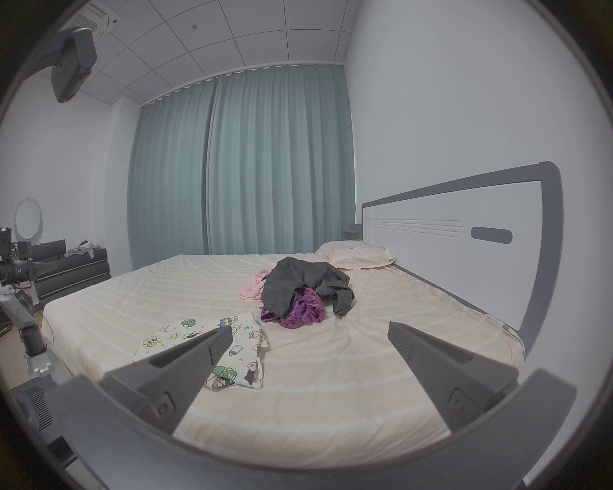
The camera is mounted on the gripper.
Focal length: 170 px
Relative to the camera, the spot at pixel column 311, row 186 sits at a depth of 1.7 m.
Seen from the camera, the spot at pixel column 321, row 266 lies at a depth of 0.7 m.
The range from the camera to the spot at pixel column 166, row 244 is 1.7 m.
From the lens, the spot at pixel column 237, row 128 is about 1.6 m away.
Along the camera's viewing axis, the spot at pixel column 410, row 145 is 0.7 m out.
